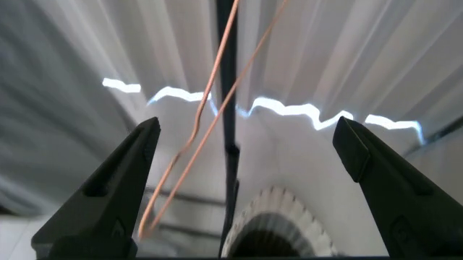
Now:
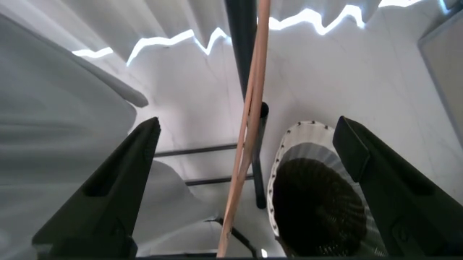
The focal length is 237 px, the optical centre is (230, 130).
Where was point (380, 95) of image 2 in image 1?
[358, 197]
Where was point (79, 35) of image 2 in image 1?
[120, 69]
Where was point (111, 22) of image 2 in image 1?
[149, 67]
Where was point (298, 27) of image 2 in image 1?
[299, 118]
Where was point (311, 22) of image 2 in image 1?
[310, 117]
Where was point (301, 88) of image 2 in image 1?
[288, 168]
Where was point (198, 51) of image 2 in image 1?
[210, 112]
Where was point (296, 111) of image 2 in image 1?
[279, 188]
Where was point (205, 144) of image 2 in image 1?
[187, 192]
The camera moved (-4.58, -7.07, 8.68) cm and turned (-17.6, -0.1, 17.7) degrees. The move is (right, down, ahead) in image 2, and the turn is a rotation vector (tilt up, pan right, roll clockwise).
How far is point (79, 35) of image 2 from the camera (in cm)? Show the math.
In image 1: (120, 69)
Lens distortion: small
Corrected for the turn = (120, 69) rotated by (17.6, 0.1, -17.7) degrees = (81, 27)
Shift in y = 27 - 35 = -8 px, too small to triangulate
Estimated depth ≈ 109.4 cm
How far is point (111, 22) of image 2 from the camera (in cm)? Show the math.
In image 1: (149, 67)
Lens distortion: small
Corrected for the turn = (149, 67) rotated by (17.6, 0.1, -17.7) degrees = (110, 14)
Shift in y = 14 - 22 = -8 px, too small to triangulate
Estimated depth ≈ 101.9 cm
